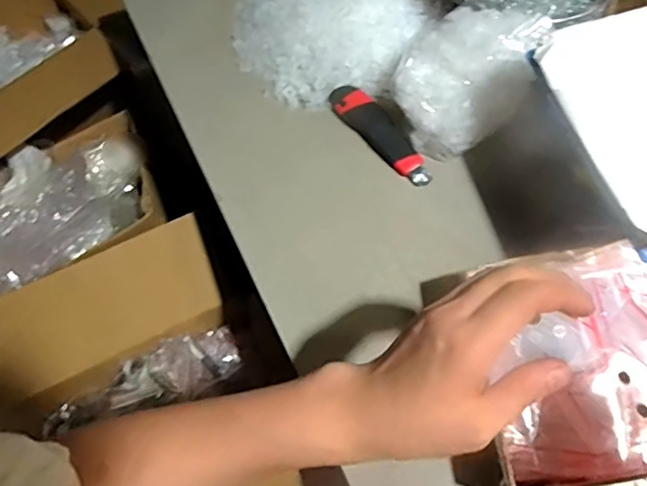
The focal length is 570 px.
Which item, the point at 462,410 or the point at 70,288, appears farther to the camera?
the point at 70,288

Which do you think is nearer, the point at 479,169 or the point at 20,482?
the point at 20,482

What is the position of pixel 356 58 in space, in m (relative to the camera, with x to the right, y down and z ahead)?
(0.040, -0.218, 0.655)

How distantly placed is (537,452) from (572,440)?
29 mm

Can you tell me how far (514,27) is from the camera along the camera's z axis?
556 millimetres

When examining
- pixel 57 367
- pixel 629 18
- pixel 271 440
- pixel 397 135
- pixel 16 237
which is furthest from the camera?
pixel 16 237

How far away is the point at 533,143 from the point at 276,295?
0.363 meters

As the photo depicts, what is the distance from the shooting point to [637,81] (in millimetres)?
438

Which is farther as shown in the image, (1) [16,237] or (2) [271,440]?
(1) [16,237]

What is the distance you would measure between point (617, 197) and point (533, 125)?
28.2 cm

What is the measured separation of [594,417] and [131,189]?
2.597 feet

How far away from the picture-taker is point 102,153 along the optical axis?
99.9 cm

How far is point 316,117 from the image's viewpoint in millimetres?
672

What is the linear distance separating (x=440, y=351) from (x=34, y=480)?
0.222m

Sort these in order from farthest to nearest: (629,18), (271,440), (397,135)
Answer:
(397,135) > (629,18) > (271,440)

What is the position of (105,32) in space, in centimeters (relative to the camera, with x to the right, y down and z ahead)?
(-37.3, -37.1, 101.7)

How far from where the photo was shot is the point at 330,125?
0.674m

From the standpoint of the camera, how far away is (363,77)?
65.9cm

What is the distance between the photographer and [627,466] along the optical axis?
444mm

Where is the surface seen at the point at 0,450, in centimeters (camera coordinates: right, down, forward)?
(-17.0, 10.8, 35.3)

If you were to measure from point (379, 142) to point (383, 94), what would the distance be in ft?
0.208

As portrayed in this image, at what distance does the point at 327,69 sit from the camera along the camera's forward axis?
664mm

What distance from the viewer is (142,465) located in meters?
0.380
